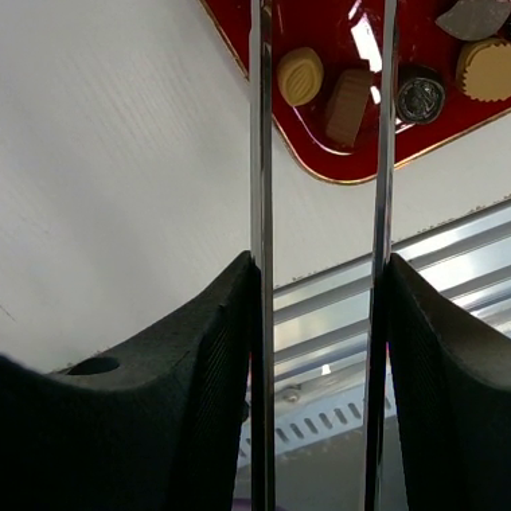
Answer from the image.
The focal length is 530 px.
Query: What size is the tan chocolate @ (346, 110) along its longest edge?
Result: 34 mm
